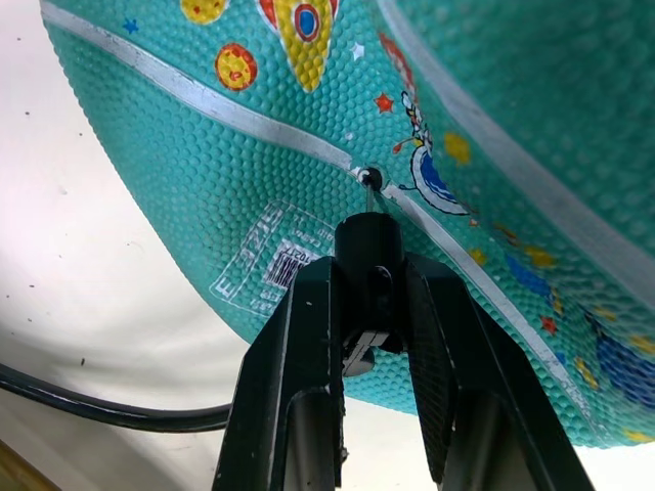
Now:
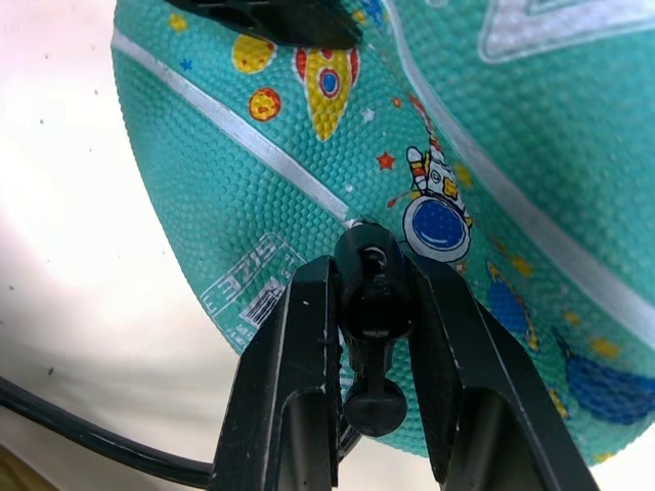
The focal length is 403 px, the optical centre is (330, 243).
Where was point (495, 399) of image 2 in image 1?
on the gripper
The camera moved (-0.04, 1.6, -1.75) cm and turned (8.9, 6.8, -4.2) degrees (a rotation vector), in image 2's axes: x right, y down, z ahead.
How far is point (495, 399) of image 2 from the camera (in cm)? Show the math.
In image 1: it moves with the camera, so can't triangulate
Depth by eye ≈ 5.9 cm
